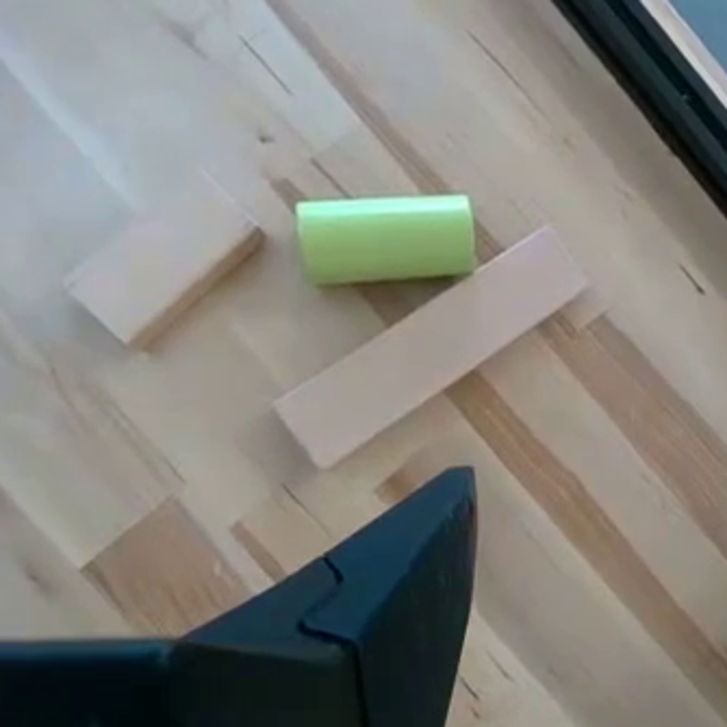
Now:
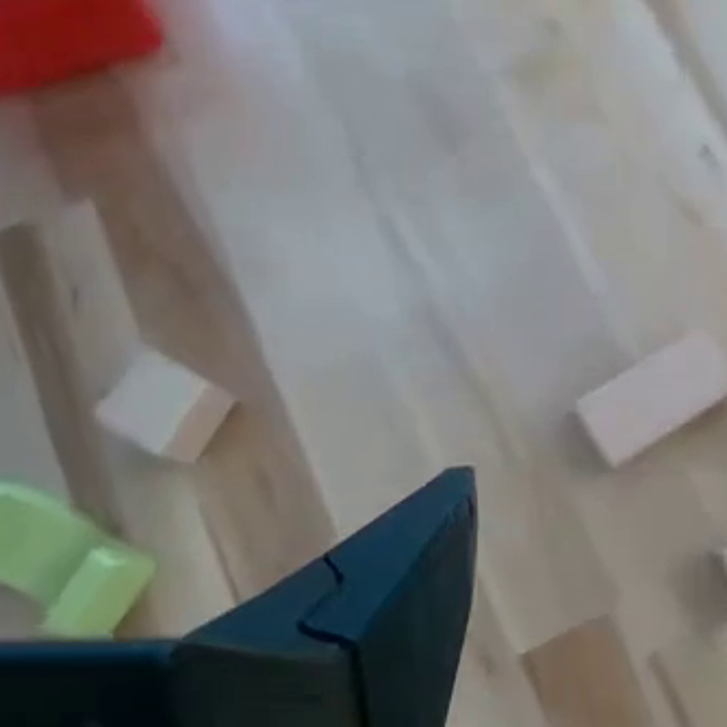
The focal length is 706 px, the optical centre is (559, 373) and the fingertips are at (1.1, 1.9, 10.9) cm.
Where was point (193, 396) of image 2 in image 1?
out of view
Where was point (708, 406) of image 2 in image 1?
[230, 254]
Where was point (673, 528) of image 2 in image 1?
[232, 390]
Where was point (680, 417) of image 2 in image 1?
[197, 273]
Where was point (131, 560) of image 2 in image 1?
out of view
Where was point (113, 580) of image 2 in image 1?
out of view
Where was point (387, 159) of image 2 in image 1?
out of view
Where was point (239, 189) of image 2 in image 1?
out of view
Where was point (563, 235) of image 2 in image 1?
[22, 88]
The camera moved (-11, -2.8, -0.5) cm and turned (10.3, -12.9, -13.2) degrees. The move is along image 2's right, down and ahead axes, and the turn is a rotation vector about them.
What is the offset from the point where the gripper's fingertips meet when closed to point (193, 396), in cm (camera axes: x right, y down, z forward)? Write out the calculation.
In image 1: out of view, so can't triangulate
Depth ~ 25.3 cm
Right of the camera ~ -13.3 cm
Down from the camera ~ 0.8 cm
Offset = (right, down, depth) - fingertips = (-13.3, 0.8, 25.3) - (1.1, 1.9, 10.9) = (-14.4, -1.1, 14.4) cm
Would closing now pinch that exact spot? no
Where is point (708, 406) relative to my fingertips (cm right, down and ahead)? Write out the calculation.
In image 1: (230, 254)
Lens distortion: small
Corrected for the turn = (230, 254) rotated by (-10.3, 12.9, 13.2) degrees = (429, 337)
Shift in x = 429 - 708 = -279 px
Pixels from centre = 429 - 559 = -130 px
Depth = (focal length * move right - pixels from centre * move ahead) / shift = (706 * (-11) - (-130) * (-0.5)) / (-279) = (-7766 - 65) / (-279) = -7831 / (-279) = 28.1 cm
Right of the camera = (x - centre x) * depth / focal length = (708 - 559) * 28.1 / 706 = 5.9 cm
Down from the camera = (y - centre y) * depth / focal length = (406 - 373) * 28.1 / 706 = 1.3 cm
Offset = (right, down, depth) - fingertips = (5.9, 1.3, 28.1) - (1.1, 1.9, 10.9) = (4.8, -0.6, 17.2) cm
Would closing now pinch that exact spot? no
